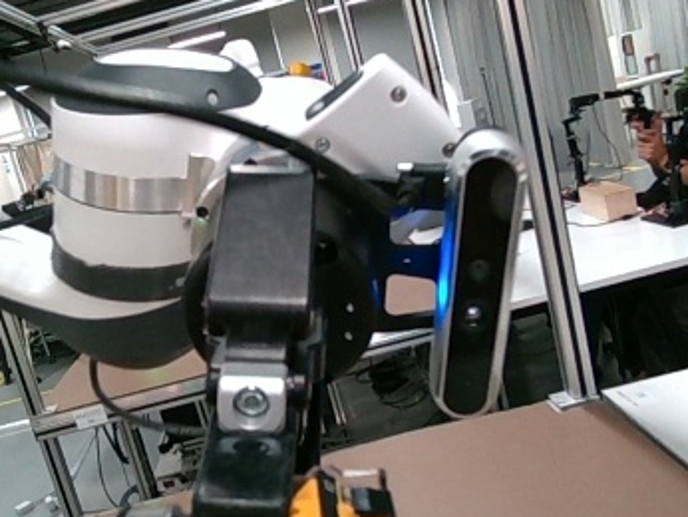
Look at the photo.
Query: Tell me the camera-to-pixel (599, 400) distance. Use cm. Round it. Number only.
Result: 128
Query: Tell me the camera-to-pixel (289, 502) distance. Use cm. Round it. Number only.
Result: 25
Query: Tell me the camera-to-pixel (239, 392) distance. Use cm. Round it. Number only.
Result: 27
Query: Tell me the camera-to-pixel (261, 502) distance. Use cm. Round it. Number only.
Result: 25
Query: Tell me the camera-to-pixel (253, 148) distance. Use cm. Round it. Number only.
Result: 33
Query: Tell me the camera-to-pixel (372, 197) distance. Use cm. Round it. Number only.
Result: 32
